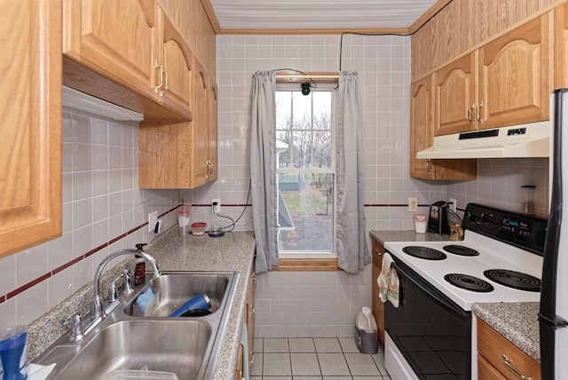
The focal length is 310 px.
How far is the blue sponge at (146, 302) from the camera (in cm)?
135.1
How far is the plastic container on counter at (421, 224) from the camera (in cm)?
248.4
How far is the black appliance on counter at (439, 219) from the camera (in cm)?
243.8
